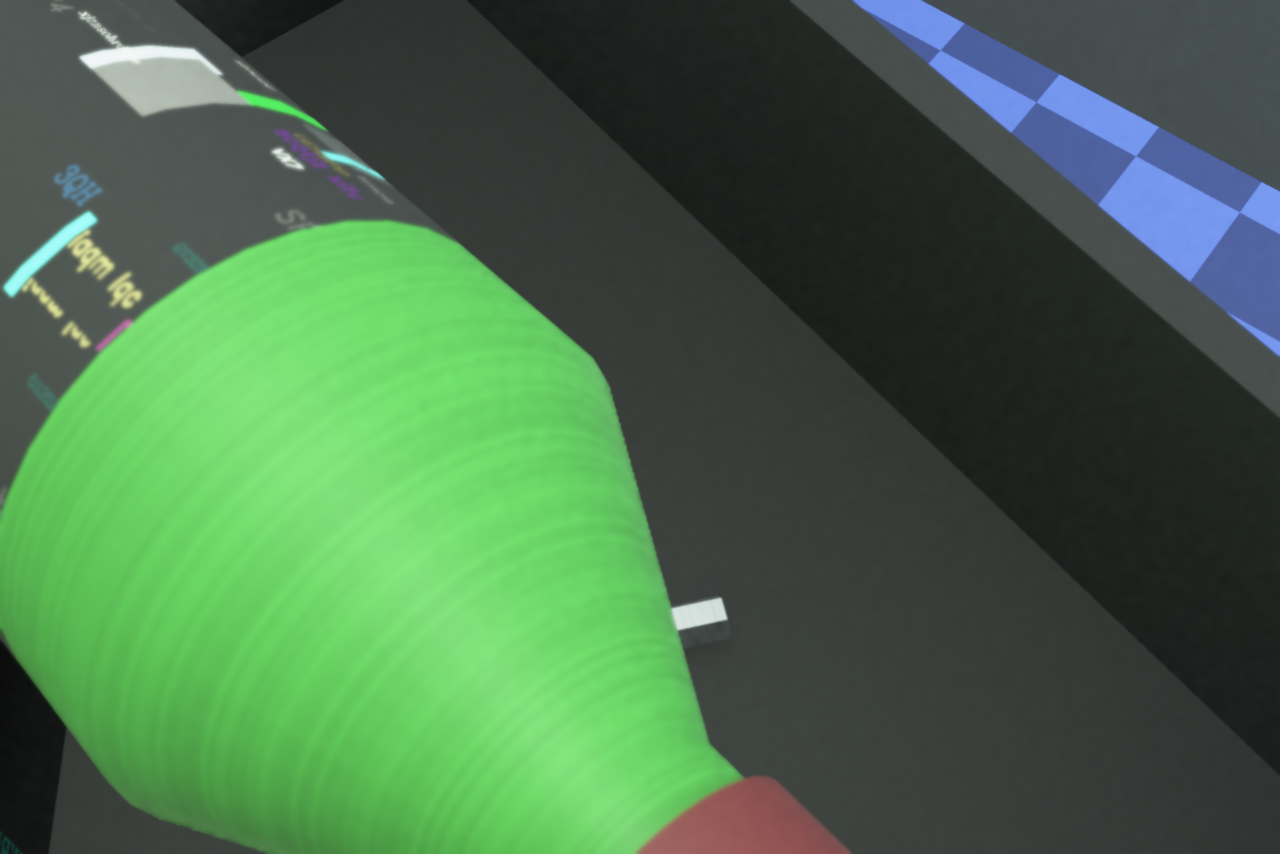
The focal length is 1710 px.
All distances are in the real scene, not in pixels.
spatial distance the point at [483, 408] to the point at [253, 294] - 2.6 cm
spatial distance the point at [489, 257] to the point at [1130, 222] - 12.6 cm
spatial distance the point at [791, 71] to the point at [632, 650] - 13.6 cm
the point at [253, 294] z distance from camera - 17.1 cm
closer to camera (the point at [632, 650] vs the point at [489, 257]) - the point at [632, 650]
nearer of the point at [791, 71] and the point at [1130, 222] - the point at [791, 71]
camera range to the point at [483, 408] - 16.9 cm
